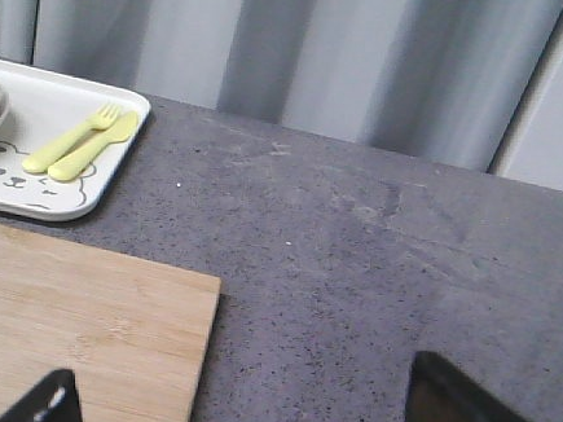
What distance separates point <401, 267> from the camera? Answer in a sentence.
In camera coordinates, point <401, 267> has a depth of 0.536 meters.

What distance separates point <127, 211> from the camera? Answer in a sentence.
In camera coordinates, point <127, 211> has a depth of 0.507 meters.

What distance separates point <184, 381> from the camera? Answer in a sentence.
In camera coordinates, point <184, 381> has a depth of 0.347 meters.

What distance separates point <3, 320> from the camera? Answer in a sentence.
In camera coordinates, point <3, 320> has a depth of 0.354 meters.

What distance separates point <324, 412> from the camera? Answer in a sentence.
In camera coordinates, point <324, 412> has a depth of 0.376 meters.

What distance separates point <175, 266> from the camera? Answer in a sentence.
In camera coordinates, point <175, 266> has a depth of 0.462 meters.

